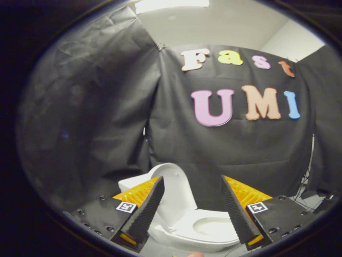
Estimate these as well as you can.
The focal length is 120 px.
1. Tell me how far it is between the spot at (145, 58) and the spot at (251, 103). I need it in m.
0.947 meters
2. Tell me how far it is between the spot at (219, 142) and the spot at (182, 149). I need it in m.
0.265 meters
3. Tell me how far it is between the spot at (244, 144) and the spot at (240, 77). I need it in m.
0.618 meters
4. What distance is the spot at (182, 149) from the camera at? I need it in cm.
81.5 centimeters
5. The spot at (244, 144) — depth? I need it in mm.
670 millimeters
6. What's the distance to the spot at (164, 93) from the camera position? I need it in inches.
35.8 inches
